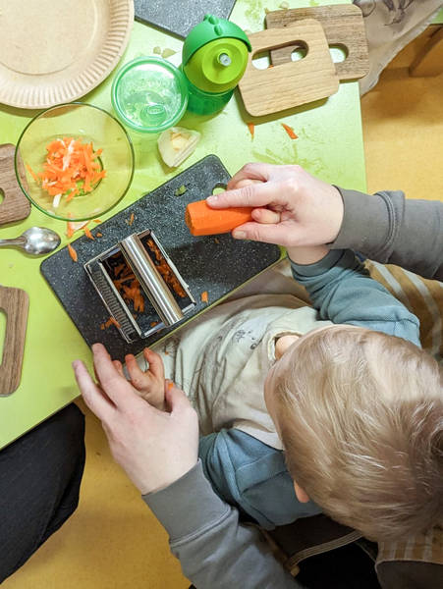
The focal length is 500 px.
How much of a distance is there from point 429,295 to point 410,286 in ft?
0.12

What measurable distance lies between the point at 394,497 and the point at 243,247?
42cm

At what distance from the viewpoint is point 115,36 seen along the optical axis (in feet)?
2.41

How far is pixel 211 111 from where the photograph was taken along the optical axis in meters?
0.76

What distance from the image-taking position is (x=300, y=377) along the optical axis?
577 mm

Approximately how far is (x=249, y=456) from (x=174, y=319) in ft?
0.77

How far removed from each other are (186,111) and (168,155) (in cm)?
8

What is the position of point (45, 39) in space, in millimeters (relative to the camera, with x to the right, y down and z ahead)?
(-257, -372, 735)

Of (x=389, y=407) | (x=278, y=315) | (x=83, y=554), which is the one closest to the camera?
(x=389, y=407)

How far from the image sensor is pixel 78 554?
122 cm

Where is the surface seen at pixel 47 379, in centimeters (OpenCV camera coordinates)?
(-25, 12, 72)

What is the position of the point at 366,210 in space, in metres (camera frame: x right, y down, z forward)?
(0.21, -0.12, 0.74)

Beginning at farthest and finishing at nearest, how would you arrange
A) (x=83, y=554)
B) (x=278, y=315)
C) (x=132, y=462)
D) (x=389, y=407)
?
(x=83, y=554), (x=278, y=315), (x=132, y=462), (x=389, y=407)

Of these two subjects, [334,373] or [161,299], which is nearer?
[334,373]

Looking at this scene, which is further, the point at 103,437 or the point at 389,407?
the point at 103,437

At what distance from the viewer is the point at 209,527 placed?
2.22 feet

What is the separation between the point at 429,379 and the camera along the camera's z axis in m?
0.55

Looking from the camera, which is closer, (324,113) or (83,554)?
(324,113)

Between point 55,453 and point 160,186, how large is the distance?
0.50 m

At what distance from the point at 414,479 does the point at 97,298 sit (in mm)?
485

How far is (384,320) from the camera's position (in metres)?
0.74

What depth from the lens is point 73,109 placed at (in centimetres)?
73

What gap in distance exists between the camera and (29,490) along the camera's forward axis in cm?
85
